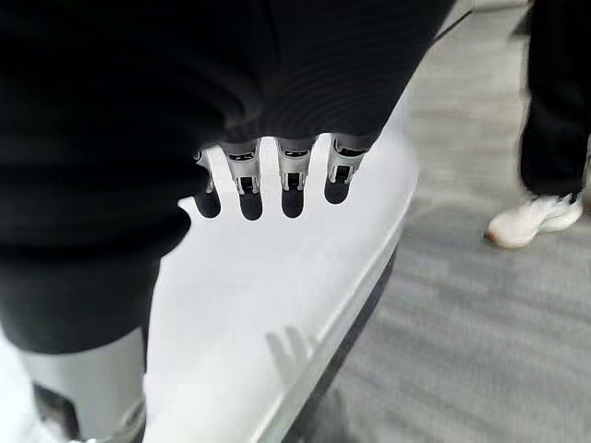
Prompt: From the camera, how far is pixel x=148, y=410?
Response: 0.236 m

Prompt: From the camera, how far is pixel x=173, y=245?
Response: 0.061 m

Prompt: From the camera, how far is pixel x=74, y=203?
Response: 0.044 m

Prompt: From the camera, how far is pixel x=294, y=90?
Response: 0.066 m

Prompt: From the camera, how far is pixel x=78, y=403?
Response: 0.062 m

